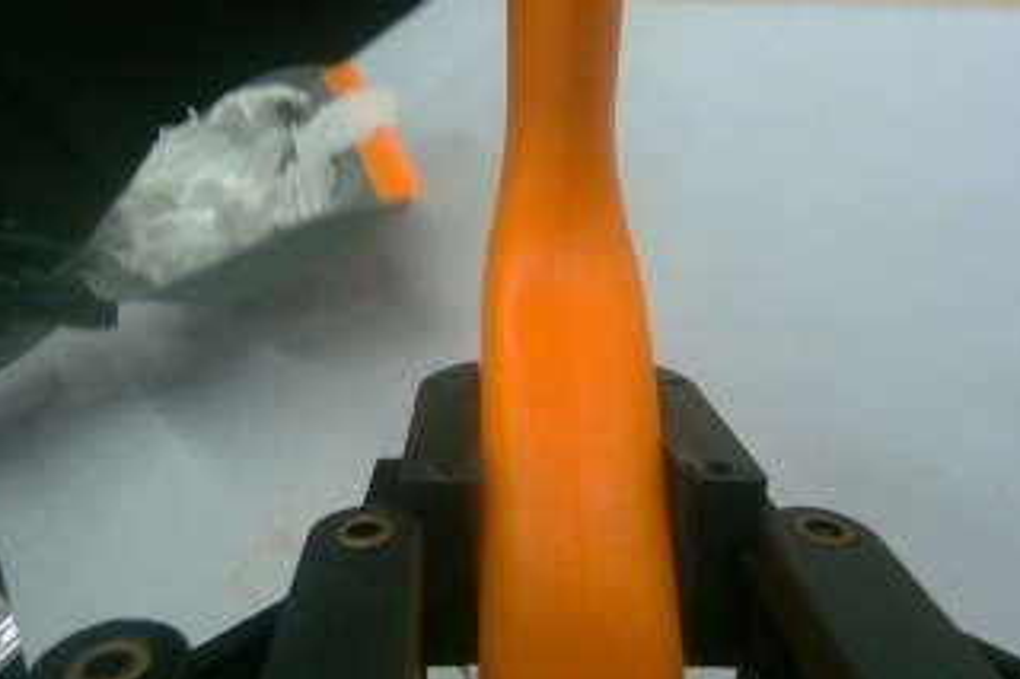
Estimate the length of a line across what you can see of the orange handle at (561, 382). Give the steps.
True span ≈ 2.2 cm
Edges: (482, 382), (655, 382)
Apparent span = 655 − 482 = 173 px
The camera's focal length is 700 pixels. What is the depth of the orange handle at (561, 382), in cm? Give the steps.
Depth = focal length × true span ÷ apparent span = 700 × 2.2 ÷ 173 = 8.9 cm
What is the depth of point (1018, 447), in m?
0.19
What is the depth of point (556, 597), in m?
0.07
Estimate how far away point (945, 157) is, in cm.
26.9
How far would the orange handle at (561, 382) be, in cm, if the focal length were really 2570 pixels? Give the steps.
Depth = focal length × true span ÷ apparent span = 2570 × 2.2 ÷ 173 = 32.7 cm
